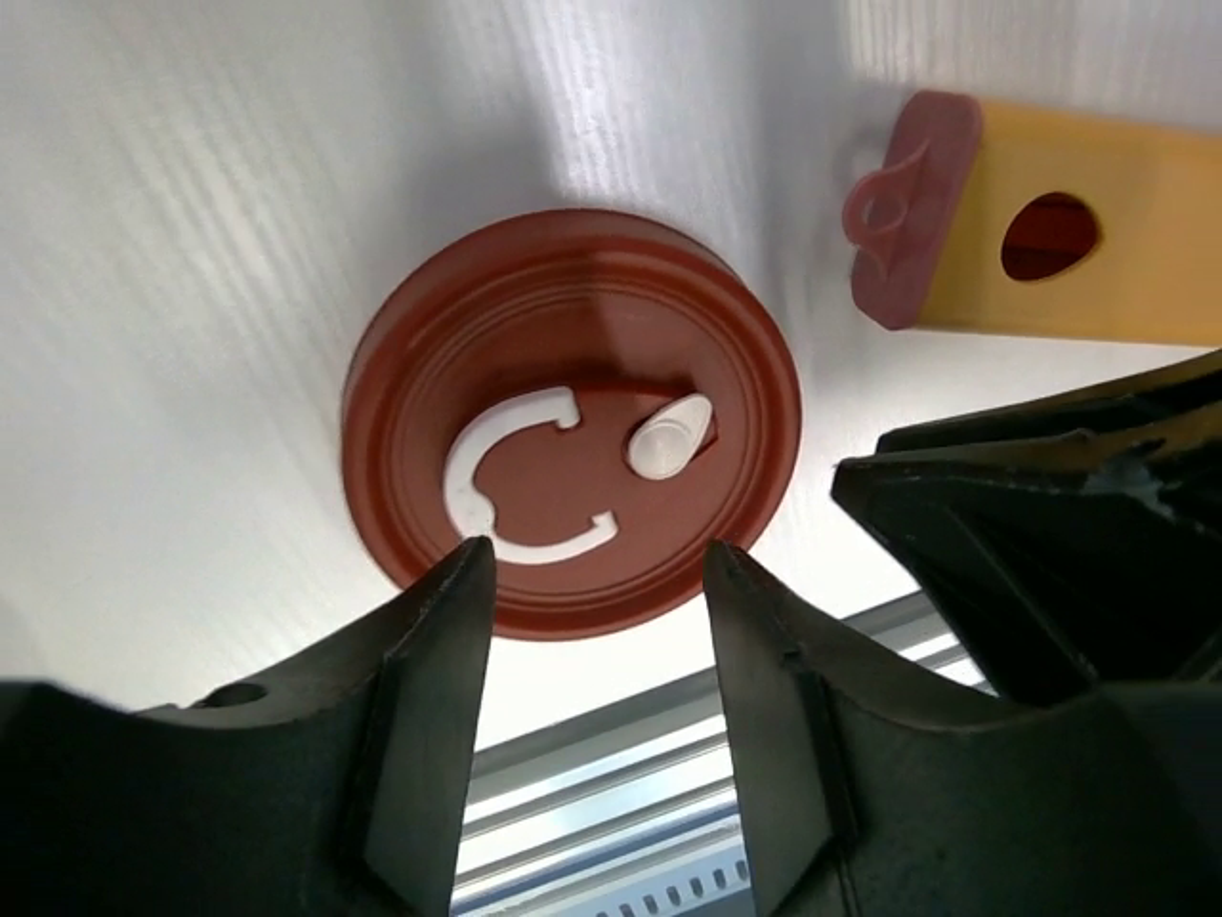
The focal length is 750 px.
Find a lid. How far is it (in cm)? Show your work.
Location: (569, 392)
Opposite edges: (344, 425), (799, 425)
Size in pixels = 799 - 344 = 455 px
Actual size ≈ 11.1 cm
Distance = focal length * actual size / size in pixels = 750 * 11.1 / 455 = 18.3 cm
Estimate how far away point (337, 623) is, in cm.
21.2
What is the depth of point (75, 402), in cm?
16.3
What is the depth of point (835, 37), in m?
0.16
